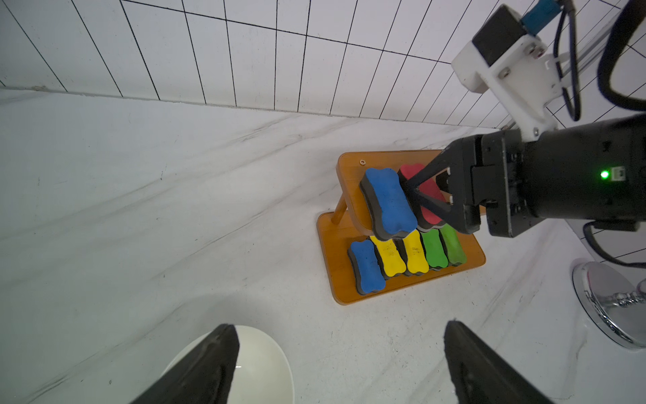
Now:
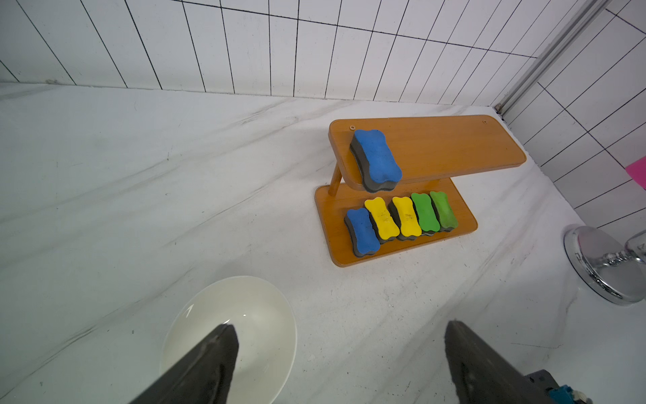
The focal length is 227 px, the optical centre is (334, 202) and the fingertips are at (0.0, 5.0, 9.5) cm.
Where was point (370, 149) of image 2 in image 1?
[383, 193]
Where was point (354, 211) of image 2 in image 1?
[358, 244]
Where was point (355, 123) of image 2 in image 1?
[365, 157]
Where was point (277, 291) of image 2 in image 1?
[273, 344]
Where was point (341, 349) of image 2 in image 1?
[341, 401]
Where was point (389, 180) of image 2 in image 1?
[403, 230]
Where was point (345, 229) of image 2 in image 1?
[348, 262]
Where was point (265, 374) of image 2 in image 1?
out of view
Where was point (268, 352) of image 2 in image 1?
out of view
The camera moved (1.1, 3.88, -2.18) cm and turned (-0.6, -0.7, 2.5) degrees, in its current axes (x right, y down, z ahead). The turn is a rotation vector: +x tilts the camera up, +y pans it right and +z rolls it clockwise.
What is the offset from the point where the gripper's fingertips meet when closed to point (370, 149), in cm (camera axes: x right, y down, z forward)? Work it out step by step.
Match in image 1: (383, 193)
Lens distortion: small, but non-square pixels can throw off triangulation
Estimated depth: about 23.9 cm
Right of the camera: about 3.9 cm
Down from the camera: about -5.2 cm
Offset = (right, down, depth) - fingertips = (3.9, -5.2, 23.9) - (0.0, 5.0, 9.5) = (3.9, -10.2, 14.4) cm
Between the fingers? no
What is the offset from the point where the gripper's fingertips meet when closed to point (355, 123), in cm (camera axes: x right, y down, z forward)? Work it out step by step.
Match in image 1: (365, 157)
Lens distortion: small, but non-square pixels can throw off triangulation
Estimated depth: about 28.4 cm
Right of the camera: about 2.6 cm
Down from the camera: about -9.3 cm
Offset = (right, down, depth) - fingertips = (2.6, -9.3, 28.4) - (0.0, 5.0, 9.5) = (2.6, -14.3, 18.9) cm
Between the fingers? no
